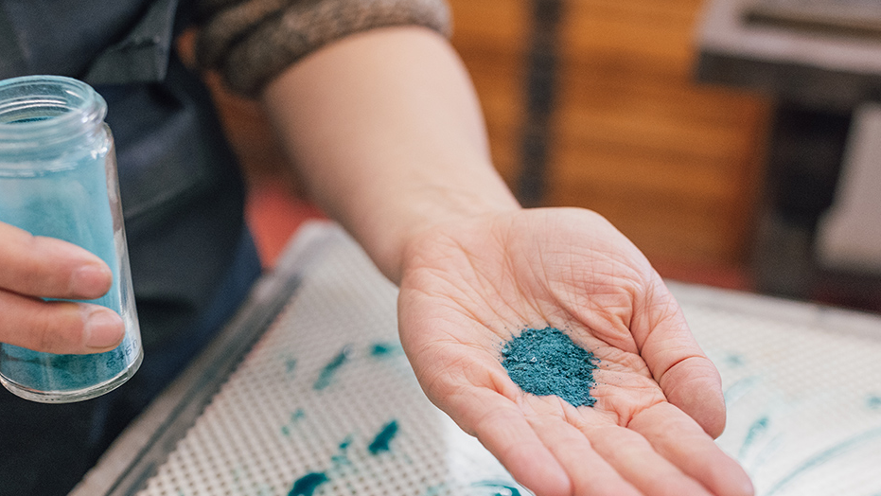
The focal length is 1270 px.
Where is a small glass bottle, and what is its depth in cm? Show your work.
Location: (58, 199)
Endpoints: (24, 77), (92, 397)
Span in pixels = sqrt((92 - 24)^2 + (397 - 77)^2) = 327 px
Real span: about 10.0 cm
Distance = focal length * real span / span in pixels = 1270 * 10.0 / 327 = 38.8 cm
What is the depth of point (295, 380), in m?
0.526
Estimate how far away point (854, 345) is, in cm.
55.5
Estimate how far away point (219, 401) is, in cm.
51.4
